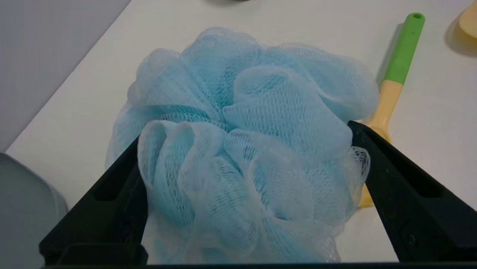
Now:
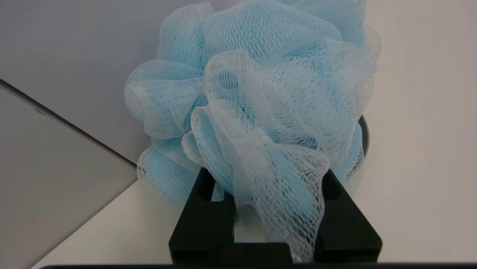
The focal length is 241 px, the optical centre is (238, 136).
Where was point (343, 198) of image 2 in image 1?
on the gripper
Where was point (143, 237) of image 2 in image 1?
out of view
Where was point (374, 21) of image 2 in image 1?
[119, 61]
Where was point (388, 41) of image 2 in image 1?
[128, 82]
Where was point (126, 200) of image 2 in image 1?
out of view
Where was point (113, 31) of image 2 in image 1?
out of view
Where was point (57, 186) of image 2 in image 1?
out of view
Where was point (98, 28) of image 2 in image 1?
out of view
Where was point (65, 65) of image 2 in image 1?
out of view
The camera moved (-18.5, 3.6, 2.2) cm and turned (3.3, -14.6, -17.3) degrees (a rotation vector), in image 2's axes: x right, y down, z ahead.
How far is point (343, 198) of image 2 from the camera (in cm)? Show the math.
Same point in image 1: it moves with the camera, so can't triangulate
Estimated depth ≈ 8.2 cm
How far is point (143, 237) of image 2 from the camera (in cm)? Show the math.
Same point in image 1: out of view, so can't triangulate
Estimated depth ≈ 21.0 cm
